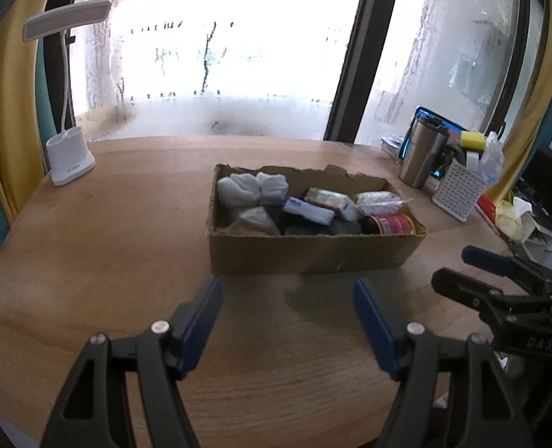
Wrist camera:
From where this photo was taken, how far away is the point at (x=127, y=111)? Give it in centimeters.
45.5 cm

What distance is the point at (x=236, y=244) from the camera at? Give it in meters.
0.209 m

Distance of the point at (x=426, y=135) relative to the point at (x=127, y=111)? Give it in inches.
27.8 in

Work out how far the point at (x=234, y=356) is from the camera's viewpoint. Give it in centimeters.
18.6 cm

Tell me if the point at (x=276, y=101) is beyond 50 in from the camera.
No

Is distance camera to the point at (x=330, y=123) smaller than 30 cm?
No

